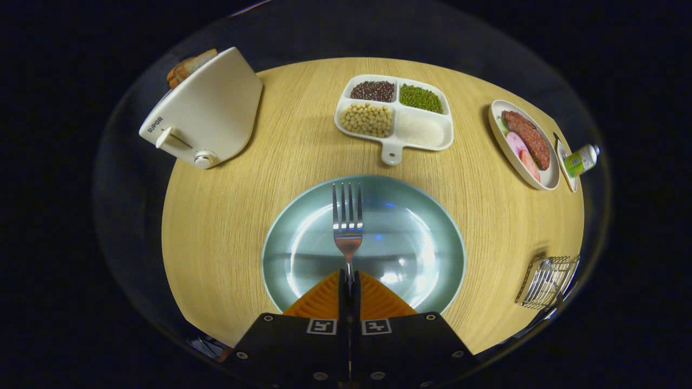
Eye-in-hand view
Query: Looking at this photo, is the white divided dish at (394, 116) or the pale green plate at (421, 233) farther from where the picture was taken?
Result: white divided dish
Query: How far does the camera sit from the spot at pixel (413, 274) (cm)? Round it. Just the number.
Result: 17
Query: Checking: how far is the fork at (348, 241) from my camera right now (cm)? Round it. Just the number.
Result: 15
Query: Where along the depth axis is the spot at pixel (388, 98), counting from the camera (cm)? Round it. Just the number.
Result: 22
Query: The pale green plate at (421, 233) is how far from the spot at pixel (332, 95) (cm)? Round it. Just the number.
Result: 27
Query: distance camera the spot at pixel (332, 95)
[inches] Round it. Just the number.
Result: 10
